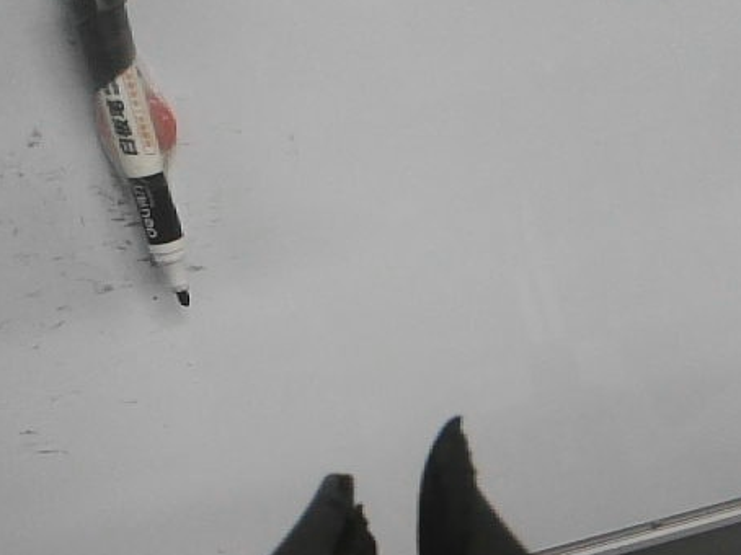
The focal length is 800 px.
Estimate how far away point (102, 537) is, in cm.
40.3
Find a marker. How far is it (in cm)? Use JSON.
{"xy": [124, 110], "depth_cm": 30.0}
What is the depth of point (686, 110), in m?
0.376
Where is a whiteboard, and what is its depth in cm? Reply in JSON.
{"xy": [581, 221], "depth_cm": 38.7}
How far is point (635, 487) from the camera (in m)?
0.465
